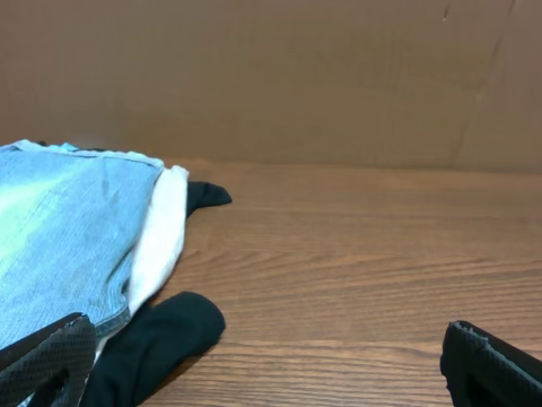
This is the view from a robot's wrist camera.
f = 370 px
Measured from the camera, the farther of the spot at (346, 122) and the spot at (523, 383) is the spot at (346, 122).
The camera sees the spot at (221, 51) at a depth of 20.7 in.
The z-distance from the camera to the spot at (507, 88) is 23.1 in.
Of the spot at (68, 356) and the spot at (305, 157), the one farther from the camera is the spot at (305, 157).
In this image, the depth of the spot at (256, 85) is roughly 21.9 in.
Straight-line distance, the spot at (256, 85) to the spot at (221, 51): 2.7 in.
